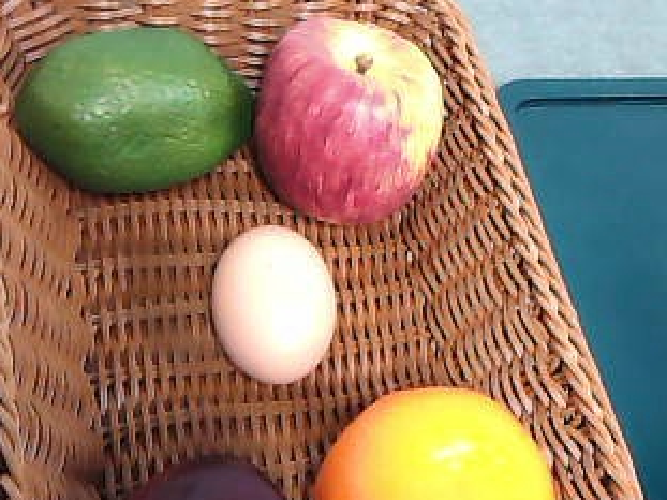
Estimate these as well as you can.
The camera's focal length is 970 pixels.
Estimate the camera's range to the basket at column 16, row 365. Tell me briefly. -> 29.9 cm from the camera.
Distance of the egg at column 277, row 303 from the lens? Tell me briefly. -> Close to 34.2 cm.
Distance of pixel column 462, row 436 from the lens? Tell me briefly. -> Roughly 29.9 cm.
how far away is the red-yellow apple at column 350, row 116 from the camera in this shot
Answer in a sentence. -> It's roughly 35.7 cm from the lens.
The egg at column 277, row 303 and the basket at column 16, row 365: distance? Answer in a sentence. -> They're about 8.6 cm apart.
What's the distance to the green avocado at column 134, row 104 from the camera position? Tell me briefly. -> Looks like 36.1 cm.
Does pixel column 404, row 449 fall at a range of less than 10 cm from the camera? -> No.
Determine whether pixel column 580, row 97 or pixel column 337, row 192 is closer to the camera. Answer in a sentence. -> It's pixel column 337, row 192.
